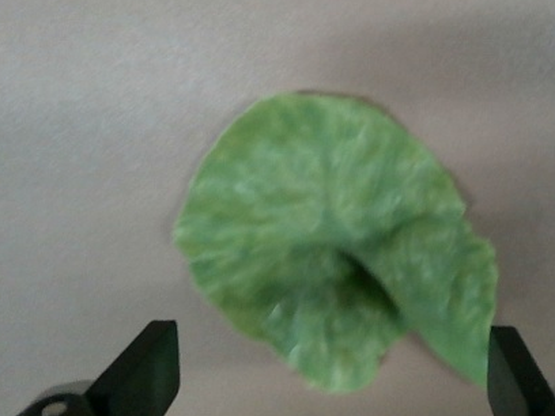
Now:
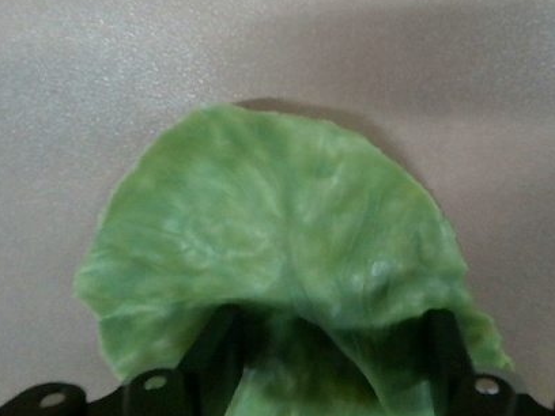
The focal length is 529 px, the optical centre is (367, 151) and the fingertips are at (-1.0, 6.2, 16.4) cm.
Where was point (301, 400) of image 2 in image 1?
[341, 310]
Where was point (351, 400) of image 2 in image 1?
[378, 310]
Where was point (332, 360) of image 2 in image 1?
[359, 278]
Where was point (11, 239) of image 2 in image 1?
[120, 206]
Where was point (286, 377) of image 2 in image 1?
[329, 293]
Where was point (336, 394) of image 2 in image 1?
[367, 306]
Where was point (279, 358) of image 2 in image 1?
[319, 278]
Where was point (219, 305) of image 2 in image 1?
[276, 247]
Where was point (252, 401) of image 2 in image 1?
[305, 312]
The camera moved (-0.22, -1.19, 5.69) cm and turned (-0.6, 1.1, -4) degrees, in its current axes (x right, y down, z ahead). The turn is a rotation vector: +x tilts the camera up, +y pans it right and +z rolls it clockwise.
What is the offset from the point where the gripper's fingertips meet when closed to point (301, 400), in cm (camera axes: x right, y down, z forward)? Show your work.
In image 1: (341, 310)
Lens distortion: small
Corrected for the turn = (341, 310) rotated by (0.6, -1.1, 4) degrees = (320, 302)
Disparity in y = 302 − 400 = -98 px
Pixels from centre = 302 − 151 = 151 px
Depth = (focal length × move down − pixels from centre × move ahead) ÷ disparity = (529 × (-1.19) − 151 × 5.69) ÷ (-98) = (-629.51 − 859.19) ÷ (-98) = -1488.7 ÷ (-98) = 15.2 cm
Right of the camera = (x − centre x) × depth ÷ focal length = (301 − 367) × 15.2 ÷ 529 = -1.9 cm
Down from the camera = (y − centre y) × depth ÷ focal length = (400 − 151) × 15.2 ÷ 529 = 7.2 cm
From the fingertips = (right, down, depth) − fingertips = (-1.9, 7.2, 15.2) − (-1.0, 6.2, 16.4) = (-0.9, 1.0, -1.2) cm
Between the fingers? yes
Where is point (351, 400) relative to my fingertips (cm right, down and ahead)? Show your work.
In image 1: (378, 310)
Lens distortion: small
Corrected for the turn = (378, 310) rotated by (0.6, -1.1, 4) degrees = (357, 304)
Disparity in y = 304 − 400 = -96 px
Pixels from centre = 304 − 151 = 153 px
Depth = (focal length × move down − pixels from centre × move ahead) ÷ disparity = (529 × (-1.19) − 153 × 5.69) ÷ (-96) = (-629.51 − 870.57) ÷ (-96) = -1500.08 ÷ (-96) = 15.6 cm
Right of the camera = (x − centre x) × depth ÷ focal length = (351 − 367) × 15.6 ÷ 529 = -0.5 cm
Down from the camera = (y − centre y) × depth ÷ focal length = (400 − 151) × 15.6 ÷ 529 = 7.3 cm
From the fingertips = (right, down, depth) − fingertips = (-0.5, 7.3, 15.6) − (-1.0, 6.2, 16.4) = (0.5, 1.1, -0.8) cm
Between the fingers? maybe
